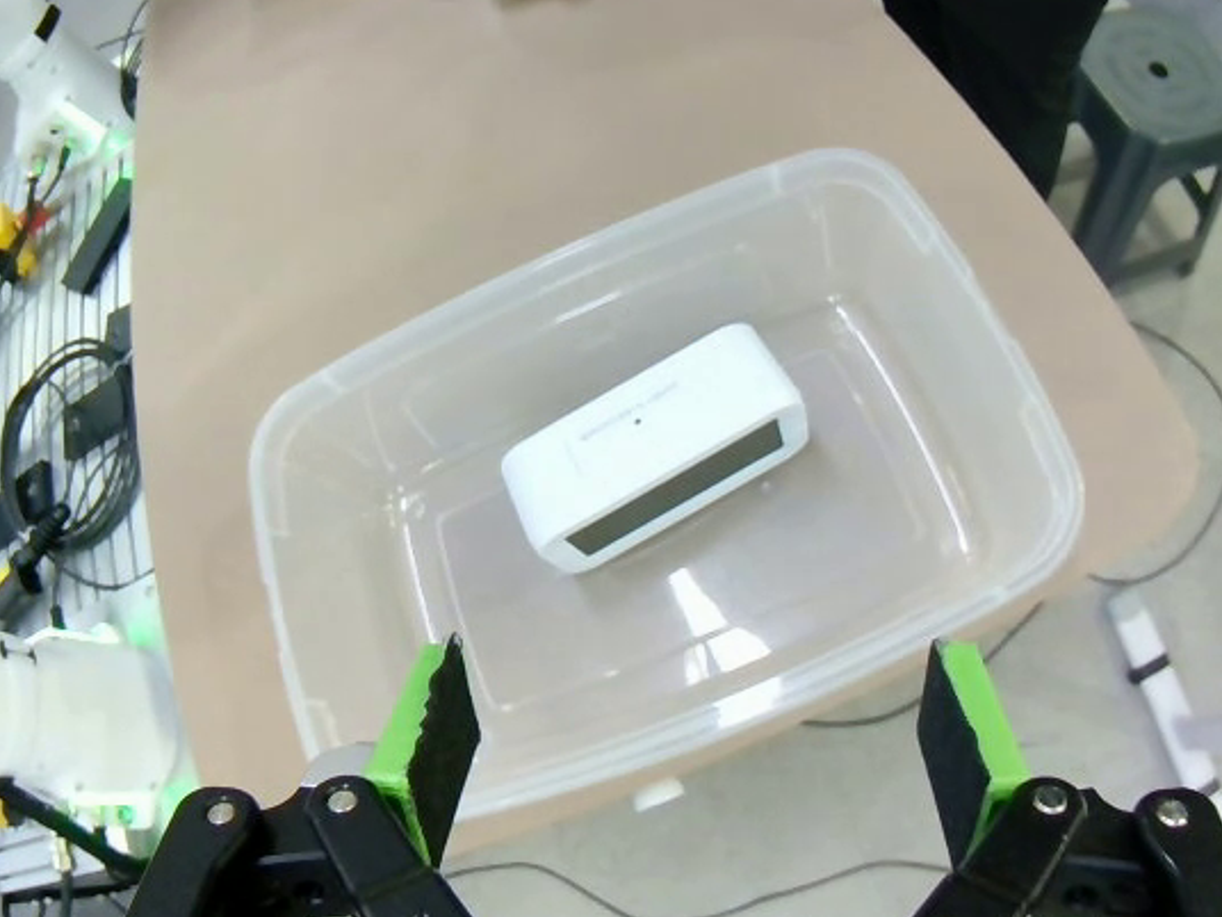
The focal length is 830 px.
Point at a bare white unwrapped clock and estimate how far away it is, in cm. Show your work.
Position in the image: (653, 445)
Edges: (522, 526), (788, 374)
Span in pixels = √((788 − 522)² + (526 − 374)²) = 306 px
Real span ≈ 13.3 cm
Depth = focal length × real span ÷ span in pixels = 830 × 13.3 ÷ 306 = 36.1 cm
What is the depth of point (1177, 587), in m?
1.129
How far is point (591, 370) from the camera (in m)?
0.429
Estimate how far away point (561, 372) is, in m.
0.422
